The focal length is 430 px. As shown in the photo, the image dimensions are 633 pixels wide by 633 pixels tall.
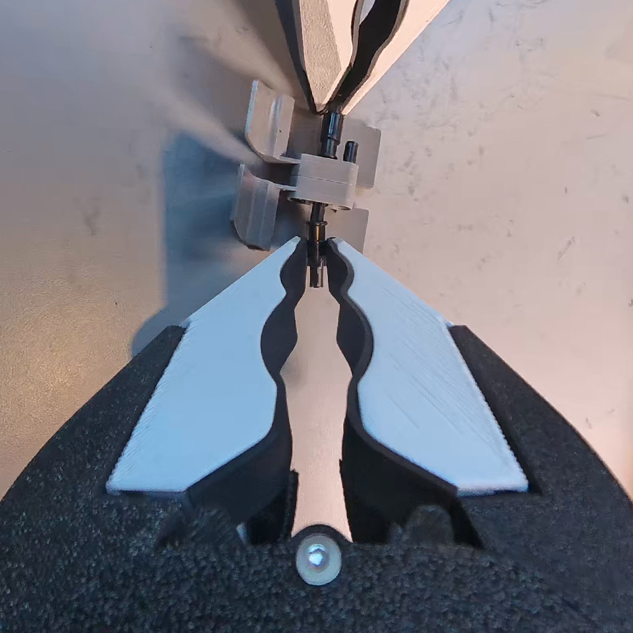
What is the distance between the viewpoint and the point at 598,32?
0.200 metres

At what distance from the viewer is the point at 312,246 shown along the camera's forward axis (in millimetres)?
147

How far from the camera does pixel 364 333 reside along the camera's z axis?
9.6cm

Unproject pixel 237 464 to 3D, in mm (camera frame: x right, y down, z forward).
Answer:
(-12, 23, 69)

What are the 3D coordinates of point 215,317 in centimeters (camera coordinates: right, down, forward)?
(-2.3, 0.0, 9.8)

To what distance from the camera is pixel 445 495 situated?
6.5 centimetres

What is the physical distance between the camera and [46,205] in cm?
12.9

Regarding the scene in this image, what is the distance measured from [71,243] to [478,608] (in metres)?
0.137

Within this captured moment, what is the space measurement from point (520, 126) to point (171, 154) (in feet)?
0.506

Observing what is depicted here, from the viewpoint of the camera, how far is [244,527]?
156 mm

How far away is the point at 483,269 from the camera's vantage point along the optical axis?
187 millimetres

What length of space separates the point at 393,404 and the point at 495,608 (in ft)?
0.110

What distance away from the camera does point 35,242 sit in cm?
12.9

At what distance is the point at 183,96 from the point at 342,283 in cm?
8.5

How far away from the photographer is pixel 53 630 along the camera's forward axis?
0.049 meters

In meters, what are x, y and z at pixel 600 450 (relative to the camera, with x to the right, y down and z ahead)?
(0.144, 0.067, 0.220)
